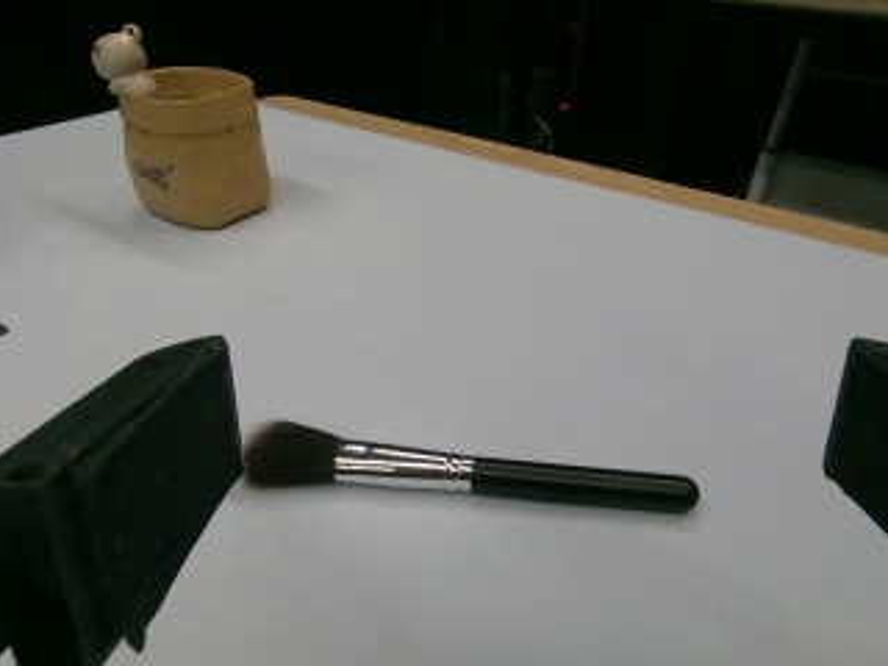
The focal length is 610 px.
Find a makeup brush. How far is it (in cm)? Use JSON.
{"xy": [295, 456], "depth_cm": 19.6}
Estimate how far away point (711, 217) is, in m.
0.401
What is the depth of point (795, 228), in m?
0.424
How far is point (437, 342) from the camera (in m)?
0.275
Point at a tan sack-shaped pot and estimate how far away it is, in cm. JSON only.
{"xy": [198, 162], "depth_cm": 33.9}
